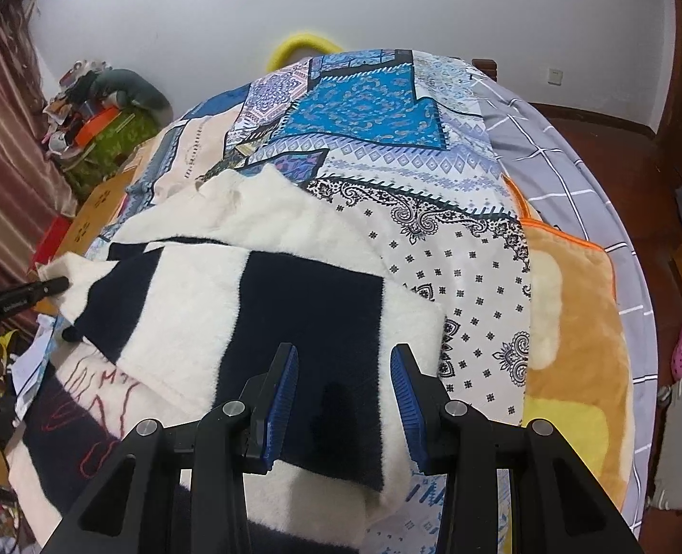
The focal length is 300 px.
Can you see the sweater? Yes.
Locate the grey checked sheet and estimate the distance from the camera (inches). x=556, y=165, 12 in
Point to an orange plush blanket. x=571, y=328
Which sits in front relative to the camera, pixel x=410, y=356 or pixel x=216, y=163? Pixel x=410, y=356.
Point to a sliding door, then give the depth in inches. The camera can't see the sliding door from here.
